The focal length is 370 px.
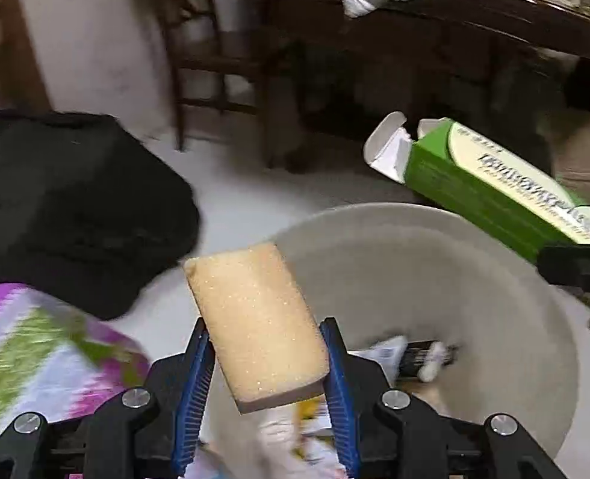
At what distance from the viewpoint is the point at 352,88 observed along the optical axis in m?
1.171

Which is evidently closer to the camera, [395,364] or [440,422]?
[440,422]

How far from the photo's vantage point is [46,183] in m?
0.812

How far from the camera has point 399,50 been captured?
25.44 inches

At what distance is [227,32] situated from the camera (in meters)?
1.331

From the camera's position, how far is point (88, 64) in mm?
1096

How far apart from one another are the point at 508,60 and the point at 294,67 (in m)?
0.860

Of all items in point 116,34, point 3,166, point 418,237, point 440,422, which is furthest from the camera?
point 116,34

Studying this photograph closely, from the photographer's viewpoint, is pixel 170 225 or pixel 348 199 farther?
pixel 348 199

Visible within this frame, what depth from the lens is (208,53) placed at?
1146mm

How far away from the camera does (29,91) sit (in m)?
0.995

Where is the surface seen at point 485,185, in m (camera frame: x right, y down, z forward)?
(0.080, -0.022, 0.139)

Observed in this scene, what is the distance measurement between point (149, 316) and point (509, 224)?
929 mm

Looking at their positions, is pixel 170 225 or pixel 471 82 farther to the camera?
pixel 471 82

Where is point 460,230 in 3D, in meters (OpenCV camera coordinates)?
(0.129, -0.007, 0.266)

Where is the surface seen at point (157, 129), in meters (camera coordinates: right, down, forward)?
(-0.617, -0.498, 1.539)

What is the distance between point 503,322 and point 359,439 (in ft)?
0.803

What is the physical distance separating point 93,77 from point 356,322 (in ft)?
4.305

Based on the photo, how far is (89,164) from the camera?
907 millimetres

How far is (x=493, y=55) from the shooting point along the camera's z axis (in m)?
1.266

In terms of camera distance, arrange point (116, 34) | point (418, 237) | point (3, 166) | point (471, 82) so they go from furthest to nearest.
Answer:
point (471, 82)
point (116, 34)
point (3, 166)
point (418, 237)

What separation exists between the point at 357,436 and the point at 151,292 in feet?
3.219

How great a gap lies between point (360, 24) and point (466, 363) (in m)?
0.640
